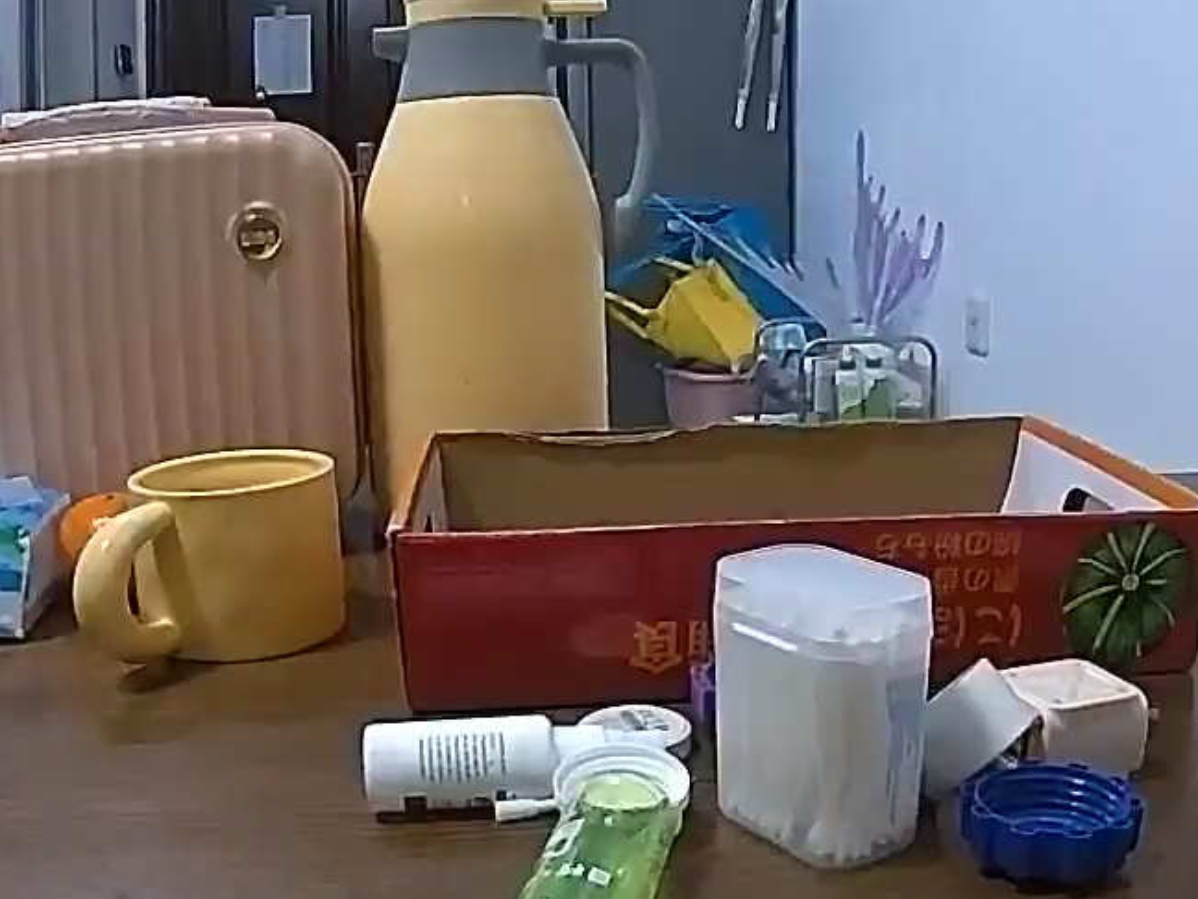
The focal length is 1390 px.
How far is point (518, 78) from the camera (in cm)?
71.9
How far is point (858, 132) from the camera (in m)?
2.716
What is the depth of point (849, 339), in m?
2.593
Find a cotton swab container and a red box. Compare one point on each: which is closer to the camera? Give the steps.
Cotton swab container: pixel (823, 639), depth ≈ 37.6 cm
Red box: pixel (555, 563), depth ≈ 50.1 cm
Compare the depths: 37.6 < 50.1
Answer: cotton swab container
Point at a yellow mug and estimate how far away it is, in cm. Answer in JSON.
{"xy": [226, 546], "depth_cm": 56.0}
